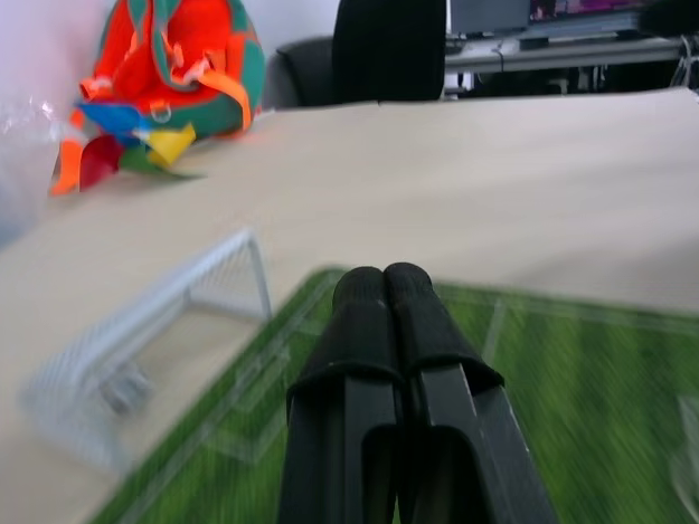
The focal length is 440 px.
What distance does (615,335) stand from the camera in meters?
0.209

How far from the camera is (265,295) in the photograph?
0.287 m

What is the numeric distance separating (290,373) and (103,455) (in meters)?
0.087

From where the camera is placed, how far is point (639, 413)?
6.70 inches

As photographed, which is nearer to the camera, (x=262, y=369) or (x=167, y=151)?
(x=262, y=369)

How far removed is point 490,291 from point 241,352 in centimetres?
14.5

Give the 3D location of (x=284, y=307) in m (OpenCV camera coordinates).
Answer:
(-0.040, 0.028, 0.271)

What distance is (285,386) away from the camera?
8.31 inches

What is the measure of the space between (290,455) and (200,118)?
630 millimetres

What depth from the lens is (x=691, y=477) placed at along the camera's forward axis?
0.146 m

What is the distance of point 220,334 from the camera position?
257 millimetres

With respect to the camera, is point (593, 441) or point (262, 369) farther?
point (262, 369)

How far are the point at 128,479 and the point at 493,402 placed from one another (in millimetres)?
171

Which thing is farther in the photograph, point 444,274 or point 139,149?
point 139,149

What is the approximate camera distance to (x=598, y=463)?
15.4cm

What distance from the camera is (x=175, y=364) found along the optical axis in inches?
9.32

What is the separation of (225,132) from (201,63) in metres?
0.103

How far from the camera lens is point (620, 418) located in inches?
6.66

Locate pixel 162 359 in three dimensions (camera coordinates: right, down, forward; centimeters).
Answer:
(-10.3, 5.4, 24.1)

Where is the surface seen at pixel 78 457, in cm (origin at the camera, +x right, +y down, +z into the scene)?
(-11.7, 8.5, 18.8)

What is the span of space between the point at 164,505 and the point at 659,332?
22.9cm

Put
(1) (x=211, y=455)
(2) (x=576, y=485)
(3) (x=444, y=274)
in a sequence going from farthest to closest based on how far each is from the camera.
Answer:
(3) (x=444, y=274), (1) (x=211, y=455), (2) (x=576, y=485)

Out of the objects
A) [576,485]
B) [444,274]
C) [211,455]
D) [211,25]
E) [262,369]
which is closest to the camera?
[576,485]
